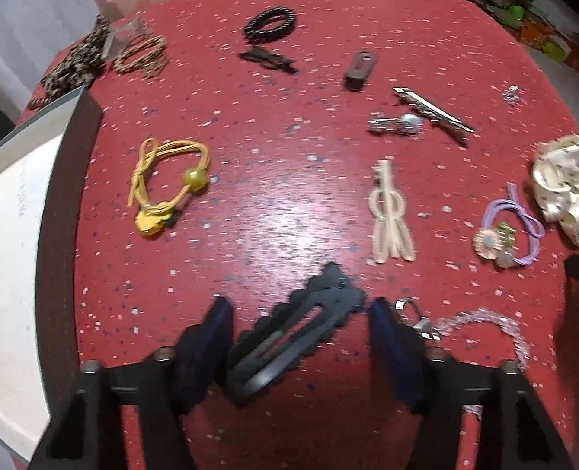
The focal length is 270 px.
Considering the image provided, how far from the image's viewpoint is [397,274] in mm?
127

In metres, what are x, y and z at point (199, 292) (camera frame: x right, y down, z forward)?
(-0.045, 0.029, 0.127)

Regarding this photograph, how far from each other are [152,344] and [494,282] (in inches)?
7.63

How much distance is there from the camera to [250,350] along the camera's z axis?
0.374ft

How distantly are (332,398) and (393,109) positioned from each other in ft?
0.59

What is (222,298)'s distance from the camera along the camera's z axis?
117 millimetres

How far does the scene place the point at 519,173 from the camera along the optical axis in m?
0.14

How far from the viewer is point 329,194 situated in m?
0.14

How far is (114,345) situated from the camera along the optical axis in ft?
0.39

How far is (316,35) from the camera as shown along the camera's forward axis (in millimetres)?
189

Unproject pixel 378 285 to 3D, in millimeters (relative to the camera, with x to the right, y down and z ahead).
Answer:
(43, 25, 125)

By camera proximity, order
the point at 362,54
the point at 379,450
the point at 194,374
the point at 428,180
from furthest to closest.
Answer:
the point at 362,54
the point at 428,180
the point at 379,450
the point at 194,374

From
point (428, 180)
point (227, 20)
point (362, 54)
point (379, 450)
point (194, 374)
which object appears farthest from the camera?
point (227, 20)

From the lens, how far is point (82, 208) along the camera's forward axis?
14.4 centimetres

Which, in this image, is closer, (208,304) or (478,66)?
(208,304)

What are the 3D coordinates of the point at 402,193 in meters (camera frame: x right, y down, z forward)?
(0.063, -0.023, 0.140)

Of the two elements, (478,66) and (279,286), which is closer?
(279,286)

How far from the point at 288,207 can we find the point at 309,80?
10.1cm

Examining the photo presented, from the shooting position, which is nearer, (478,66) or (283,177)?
(283,177)

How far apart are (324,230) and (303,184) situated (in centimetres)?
2.8

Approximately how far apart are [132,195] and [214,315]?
0.280ft

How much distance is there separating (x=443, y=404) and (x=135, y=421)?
15.1cm

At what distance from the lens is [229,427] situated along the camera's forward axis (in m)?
0.11
